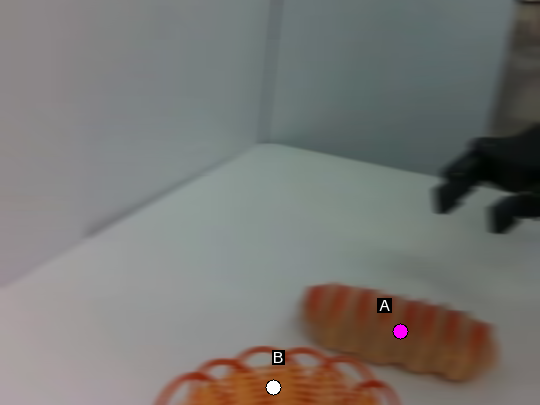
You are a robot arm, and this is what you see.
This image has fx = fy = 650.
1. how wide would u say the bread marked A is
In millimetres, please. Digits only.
47
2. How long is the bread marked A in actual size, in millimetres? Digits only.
139
